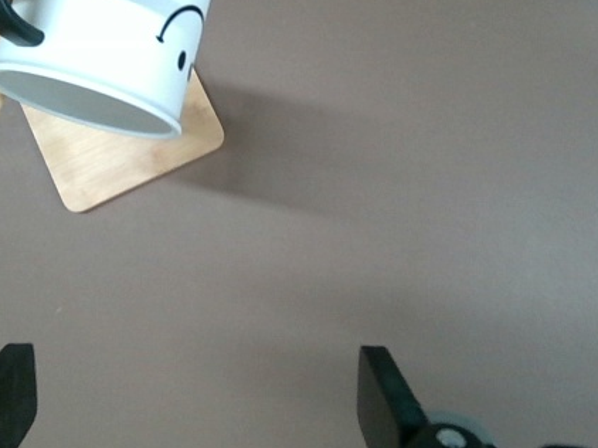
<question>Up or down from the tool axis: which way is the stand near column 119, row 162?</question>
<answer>up</answer>
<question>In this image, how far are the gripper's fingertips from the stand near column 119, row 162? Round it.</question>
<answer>36cm</answer>
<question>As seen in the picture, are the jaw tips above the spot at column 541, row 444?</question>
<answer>yes</answer>
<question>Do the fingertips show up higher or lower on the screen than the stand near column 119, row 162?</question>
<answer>lower</answer>
